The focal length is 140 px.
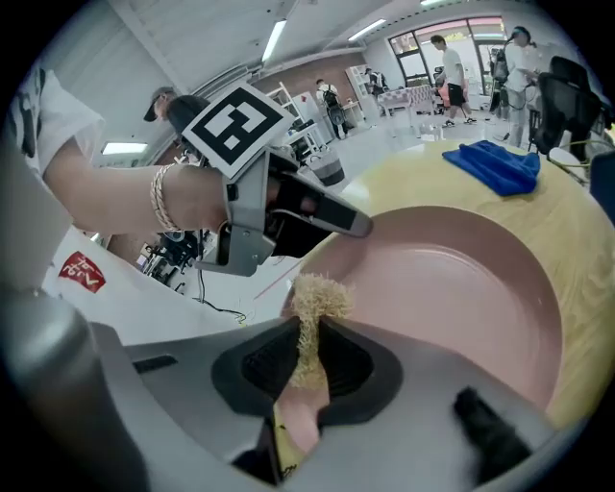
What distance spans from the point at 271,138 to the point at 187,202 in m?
0.09

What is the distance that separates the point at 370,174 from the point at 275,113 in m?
0.26

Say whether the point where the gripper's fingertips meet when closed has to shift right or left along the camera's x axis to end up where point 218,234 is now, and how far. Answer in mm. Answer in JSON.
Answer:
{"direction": "left", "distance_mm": 77}

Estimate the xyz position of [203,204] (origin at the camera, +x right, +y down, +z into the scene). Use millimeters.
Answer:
(-91, -36, 105)

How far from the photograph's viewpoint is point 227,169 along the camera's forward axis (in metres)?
0.08

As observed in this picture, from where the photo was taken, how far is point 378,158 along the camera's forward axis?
74.11 inches

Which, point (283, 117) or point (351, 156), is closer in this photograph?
point (283, 117)

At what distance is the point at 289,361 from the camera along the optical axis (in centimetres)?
8.9

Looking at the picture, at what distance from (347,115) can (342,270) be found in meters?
5.04

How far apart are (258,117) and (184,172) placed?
7.7 cm

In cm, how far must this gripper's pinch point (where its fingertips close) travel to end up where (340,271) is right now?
7.4

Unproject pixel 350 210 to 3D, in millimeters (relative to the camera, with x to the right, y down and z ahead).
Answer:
(37, -32, 129)

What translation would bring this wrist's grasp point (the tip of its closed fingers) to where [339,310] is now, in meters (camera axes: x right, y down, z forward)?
(0.031, 0.000, 0.005)

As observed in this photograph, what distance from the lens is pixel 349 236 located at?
15.7 centimetres

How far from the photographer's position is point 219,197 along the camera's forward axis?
0.344 feet

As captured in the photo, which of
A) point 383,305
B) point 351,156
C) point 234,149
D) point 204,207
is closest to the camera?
point 234,149

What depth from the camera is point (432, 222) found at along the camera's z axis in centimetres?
13.0

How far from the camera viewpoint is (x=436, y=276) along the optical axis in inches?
4.77

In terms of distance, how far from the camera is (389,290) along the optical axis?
139 millimetres

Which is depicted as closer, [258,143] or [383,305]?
[258,143]

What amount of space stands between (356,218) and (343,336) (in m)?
0.10

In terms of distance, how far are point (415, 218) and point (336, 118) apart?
4.39 meters

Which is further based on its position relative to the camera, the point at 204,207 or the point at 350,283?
the point at 350,283

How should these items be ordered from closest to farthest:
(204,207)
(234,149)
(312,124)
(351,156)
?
(234,149)
(204,207)
(312,124)
(351,156)

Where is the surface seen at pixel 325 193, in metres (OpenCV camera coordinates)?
(0.012, -0.043, 0.115)

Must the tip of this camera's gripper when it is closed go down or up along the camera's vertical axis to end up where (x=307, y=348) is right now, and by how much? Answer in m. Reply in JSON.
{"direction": "down", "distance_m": 0.026}

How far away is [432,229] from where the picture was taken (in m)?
0.13
